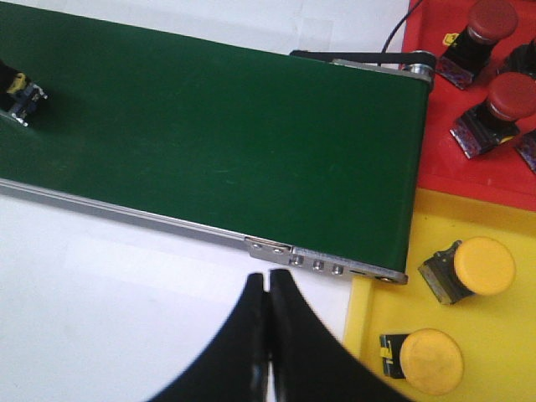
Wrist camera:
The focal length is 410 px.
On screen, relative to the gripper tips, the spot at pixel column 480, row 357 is lower.
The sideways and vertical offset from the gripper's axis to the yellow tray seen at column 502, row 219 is 18.8cm right and 6.9cm down.
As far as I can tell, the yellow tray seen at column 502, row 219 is 33.8cm from the camera.
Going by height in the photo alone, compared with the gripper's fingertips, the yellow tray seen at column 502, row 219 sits higher.
